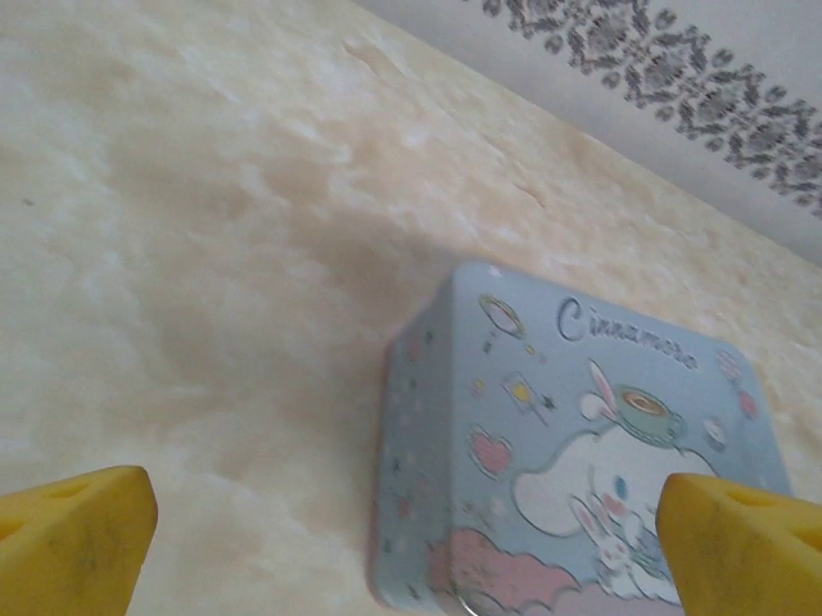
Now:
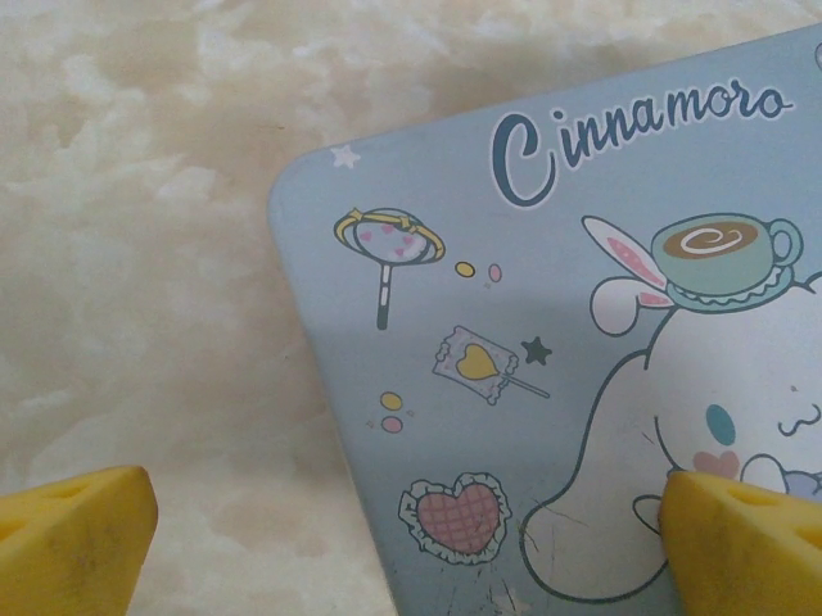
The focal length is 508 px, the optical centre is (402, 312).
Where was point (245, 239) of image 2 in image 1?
[342, 319]
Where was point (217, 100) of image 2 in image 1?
[336, 223]
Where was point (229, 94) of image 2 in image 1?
[344, 221]
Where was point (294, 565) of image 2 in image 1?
[345, 553]
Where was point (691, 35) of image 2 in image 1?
[616, 274]
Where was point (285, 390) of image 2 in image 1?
[355, 428]
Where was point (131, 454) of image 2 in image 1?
[244, 446]
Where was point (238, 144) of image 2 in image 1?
[346, 255]
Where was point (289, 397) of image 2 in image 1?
[357, 433]
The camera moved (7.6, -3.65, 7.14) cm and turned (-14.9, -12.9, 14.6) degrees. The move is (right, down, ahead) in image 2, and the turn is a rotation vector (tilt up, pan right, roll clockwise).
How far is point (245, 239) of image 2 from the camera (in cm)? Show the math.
Match in image 1: (342, 319)
Lens distortion: small
Corrected for the turn = (342, 319) rotated by (14.9, 12.9, -14.6) degrees = (443, 186)
Parallax in x = 443 - 245 = 198 px
Pixels from centre = 443 - 402 = 41 px
Depth = (focal length * move right - pixels from centre * move ahead) / parallax = (508 * 7.6 - 41 * 7.14) / 198 = (3860.8 - 292.74) / 198 = 3568.06 / 198 = 18.0 cm
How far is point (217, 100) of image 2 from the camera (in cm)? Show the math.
Match in image 1: (336, 223)
Lens distortion: small
Corrected for the turn = (336, 223) rotated by (14.9, 12.9, -14.6) degrees = (410, 86)
Parallax in x = 410 - 217 = 193 px
Pixels from centre = 410 - 402 = 8 px
Depth = (focal length * move right - pixels from centre * move ahead) / parallax = (508 * 7.6 - 8 * 7.14) / 193 = (3860.8 - 57.12) / 193 = 3803.68 / 193 = 19.7 cm
